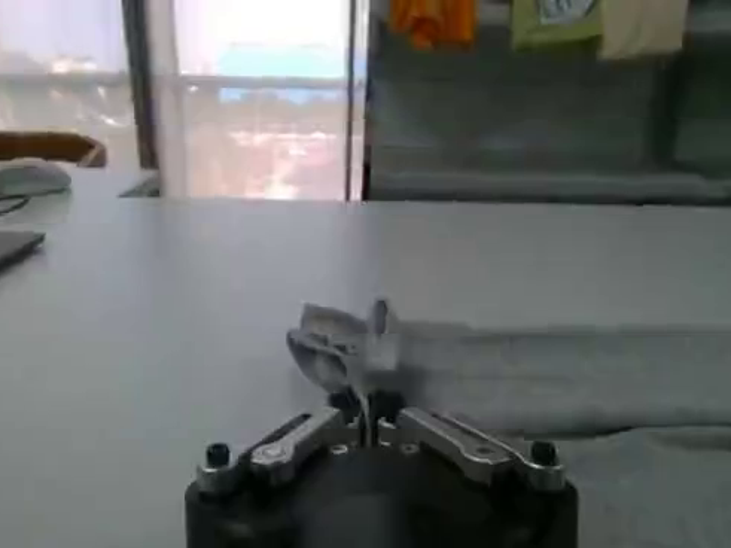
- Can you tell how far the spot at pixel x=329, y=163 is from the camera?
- 170 centimetres
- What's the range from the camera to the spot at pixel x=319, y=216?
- 55 centimetres
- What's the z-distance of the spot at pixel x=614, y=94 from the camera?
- 151 centimetres
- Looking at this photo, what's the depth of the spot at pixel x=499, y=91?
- 148 centimetres
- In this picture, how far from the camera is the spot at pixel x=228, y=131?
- 167 centimetres
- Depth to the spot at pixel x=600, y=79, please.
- 149 centimetres
